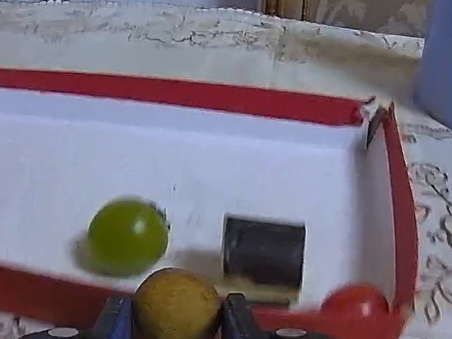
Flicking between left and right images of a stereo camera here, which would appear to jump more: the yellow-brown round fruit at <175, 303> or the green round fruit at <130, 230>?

The yellow-brown round fruit

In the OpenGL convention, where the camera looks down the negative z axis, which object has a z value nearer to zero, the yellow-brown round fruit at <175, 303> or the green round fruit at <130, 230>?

The yellow-brown round fruit

